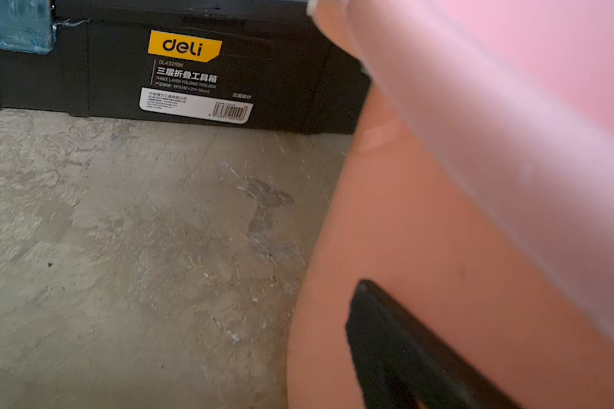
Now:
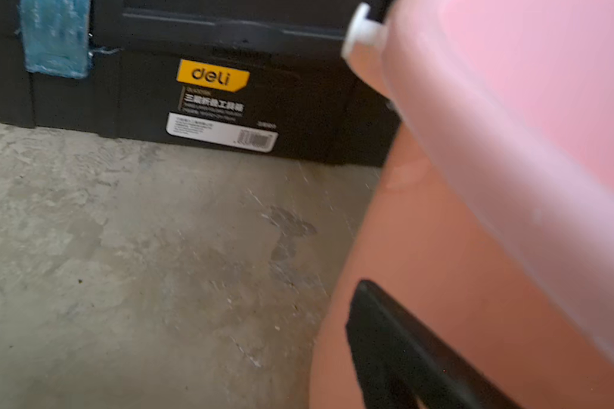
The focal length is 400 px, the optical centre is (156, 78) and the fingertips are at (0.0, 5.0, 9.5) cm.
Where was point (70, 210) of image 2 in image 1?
[39, 192]
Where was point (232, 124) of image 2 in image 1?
[207, 97]
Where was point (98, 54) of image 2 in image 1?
[62, 27]
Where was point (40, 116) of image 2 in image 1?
[6, 97]
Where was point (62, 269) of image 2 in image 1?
[30, 254]
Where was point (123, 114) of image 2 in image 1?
[94, 91]
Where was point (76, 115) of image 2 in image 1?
[43, 94]
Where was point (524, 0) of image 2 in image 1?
out of view
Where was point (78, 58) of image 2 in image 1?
[41, 31]
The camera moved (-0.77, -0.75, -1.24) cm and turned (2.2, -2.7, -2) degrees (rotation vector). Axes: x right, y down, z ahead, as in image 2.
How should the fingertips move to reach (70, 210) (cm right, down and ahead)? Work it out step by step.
Match in image 1: (39, 192)
Lens distortion: small
Corrected for the turn = (39, 192) rotated by (-2.2, 2.7, 2) degrees = (54, 203)
Shift in x = 54 - 70 = -16 px
Pixels from centre = 54 - 156 = -102 px
Depth = (focal length * move right - pixels from centre * move ahead) / shift = (400 * (-0.77) - (-102) * (-1.24)) / (-16) = (-308 - 126.48) / (-16) = -434.48 / (-16) = 27.2 cm
Right of the camera: about -5.8 cm
Down from the camera: about 8.4 cm
Offset = (right, down, depth) - fingertips = (-5.8, 8.4, 27.2) - (0.0, 5.0, 9.5) = (-5.8, 3.4, 17.7) cm
Between the fingers? no
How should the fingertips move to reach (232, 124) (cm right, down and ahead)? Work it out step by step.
Match in image 1: (207, 97)
Lens distortion: small
Corrected for the turn = (207, 97) rotated by (-2.2, 2.7, 2) degrees = (225, 115)
Shift in y = 115 - 124 = -9 px, too small to triangulate
Depth by eye: about 31.0 cm
Right of the camera: about 5.9 cm
Down from the camera: about 3.4 cm
Offset = (right, down, depth) - fingertips = (5.9, 3.4, 31.0) - (0.0, 5.0, 9.5) = (5.9, -1.6, 21.5) cm
Between the fingers? no
